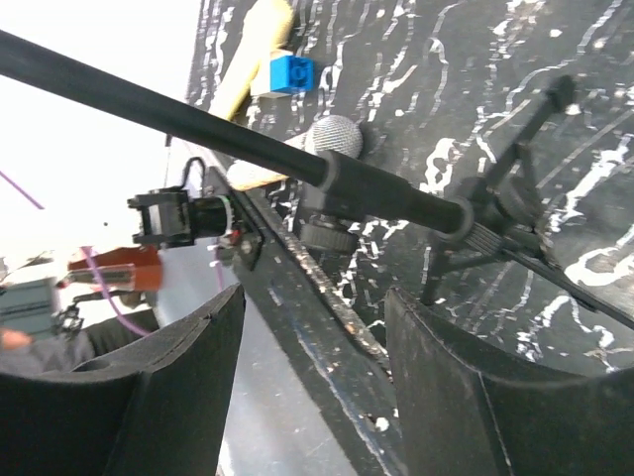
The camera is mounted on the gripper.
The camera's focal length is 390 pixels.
Facing the camera, which way do I nudge the pole located at (249, 138) so it gets nearer the tripod hub located at (495, 212), my left or right?
=> left
If you stood in front of the camera, facing it, which way, left or right, would you turn your head to look straight at the tripod hub located at (495, 212)?
=> left
Sweeping your gaze up the frame from its lower edge, which would you notice first, the pole located at (249, 138) or the tripod hub located at (495, 212)?
=> the tripod hub
